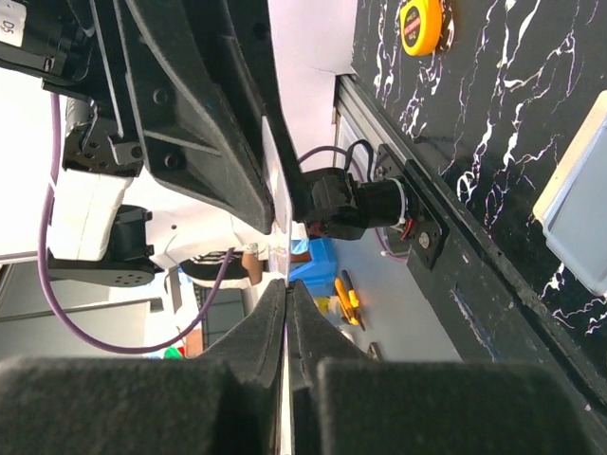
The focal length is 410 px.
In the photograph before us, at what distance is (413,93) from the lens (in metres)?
0.499

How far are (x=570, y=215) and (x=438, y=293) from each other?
231mm

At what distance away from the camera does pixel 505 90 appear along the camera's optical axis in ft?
1.136

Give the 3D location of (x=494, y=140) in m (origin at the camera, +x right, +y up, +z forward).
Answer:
(0.168, 0.076, 0.366)

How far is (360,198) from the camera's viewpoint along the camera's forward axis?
1.698ft

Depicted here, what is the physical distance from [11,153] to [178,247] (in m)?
0.450

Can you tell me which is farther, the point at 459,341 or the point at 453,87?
the point at 459,341

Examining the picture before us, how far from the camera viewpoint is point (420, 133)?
0.496 metres

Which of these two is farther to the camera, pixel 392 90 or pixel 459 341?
pixel 392 90

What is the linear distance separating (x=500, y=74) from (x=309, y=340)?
13.66 inches

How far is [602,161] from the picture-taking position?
0.255 metres

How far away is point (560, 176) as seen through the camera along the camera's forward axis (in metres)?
0.295

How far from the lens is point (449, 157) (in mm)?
441

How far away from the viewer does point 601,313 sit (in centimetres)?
28.1

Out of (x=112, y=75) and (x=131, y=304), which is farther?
(x=131, y=304)

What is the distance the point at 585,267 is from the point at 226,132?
25.5 cm

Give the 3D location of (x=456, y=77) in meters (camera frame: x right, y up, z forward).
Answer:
(0.151, 0.148, 0.409)

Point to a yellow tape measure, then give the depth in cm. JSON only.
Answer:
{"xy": [421, 23], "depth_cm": 42.6}
